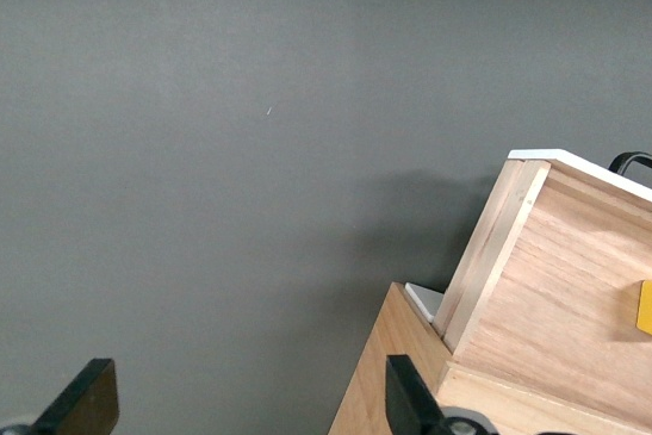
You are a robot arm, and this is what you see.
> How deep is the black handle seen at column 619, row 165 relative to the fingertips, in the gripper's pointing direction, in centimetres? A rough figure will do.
24 cm along the approach axis.
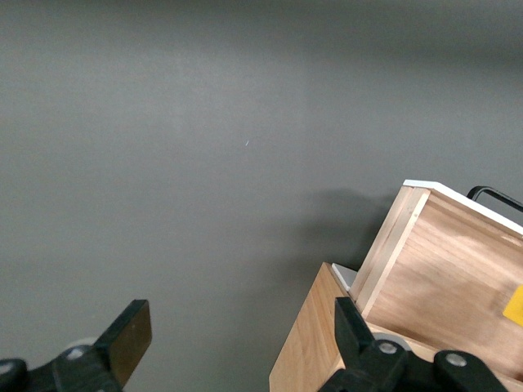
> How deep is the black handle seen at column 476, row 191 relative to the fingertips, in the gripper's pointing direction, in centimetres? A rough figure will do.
26 cm along the approach axis.
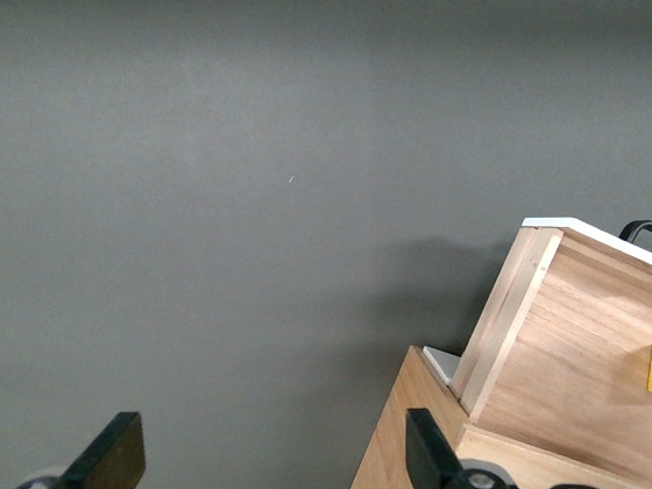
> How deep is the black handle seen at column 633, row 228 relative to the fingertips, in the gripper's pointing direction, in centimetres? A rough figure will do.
24 cm along the approach axis.
